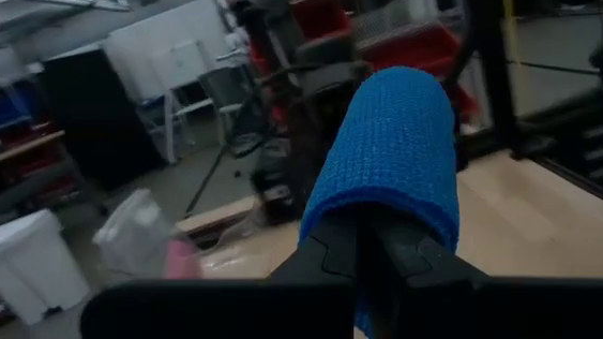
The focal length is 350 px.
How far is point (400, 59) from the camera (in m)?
2.04
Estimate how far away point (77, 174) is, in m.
3.46
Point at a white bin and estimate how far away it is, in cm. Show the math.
Pixel: (30, 273)
Edge pixels: (7, 223), (47, 309)
Size in pixels = sqrt((47 - 7)**2 + (309 - 223)**2) = 95 px
Real size ~ 59.4 cm
Distance = focal length * real size / size in pixels = 350 * 59.4 / 95 = 218.8 cm
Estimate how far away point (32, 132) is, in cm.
374.2
